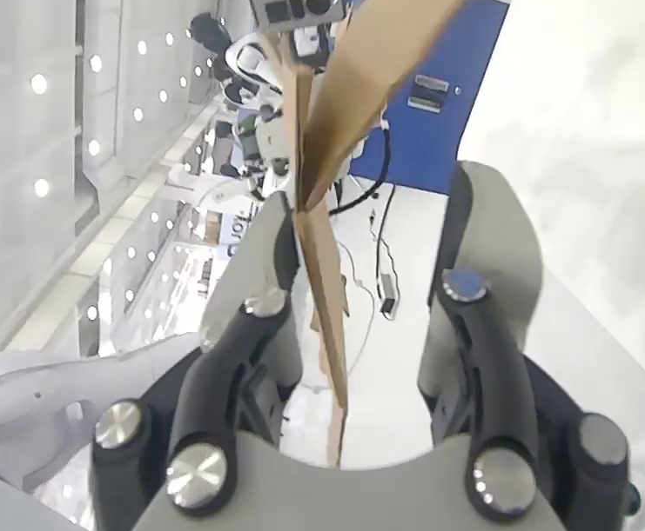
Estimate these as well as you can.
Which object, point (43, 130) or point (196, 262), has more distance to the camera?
Point (196, 262)
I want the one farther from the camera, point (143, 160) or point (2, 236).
Point (143, 160)
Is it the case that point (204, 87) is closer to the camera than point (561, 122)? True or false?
False
